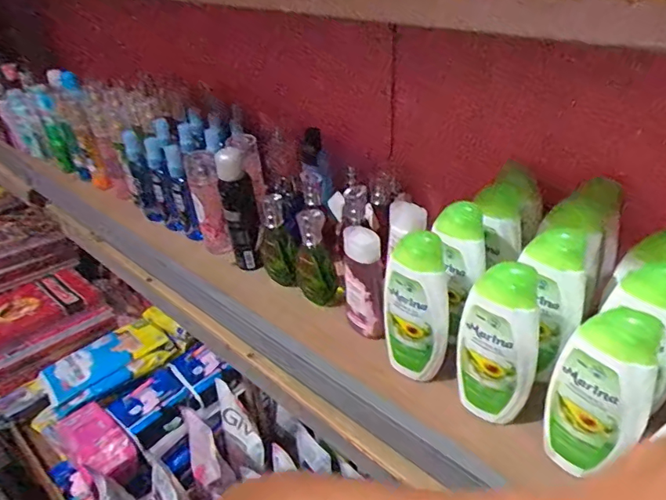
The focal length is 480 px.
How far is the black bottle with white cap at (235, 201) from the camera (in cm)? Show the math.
Edge pixels: (228, 146), (252, 271)
True size ≈ 16.4 cm
Size in pixels = √((252 − 228)² + (271 − 146)²) = 127 px
Distance = focal length × true size ÷ size in pixels = 480 × 16.4 ÷ 127 = 62.0 cm
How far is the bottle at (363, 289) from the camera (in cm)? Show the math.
Edge pixels: (361, 226), (366, 337)
True size ≈ 12.0 cm
Size in pixels = √((366 − 361)² + (337 − 226)²) = 111 px
Distance = focal length × true size ÷ size in pixels = 480 × 12.0 ÷ 111 = 51.9 cm
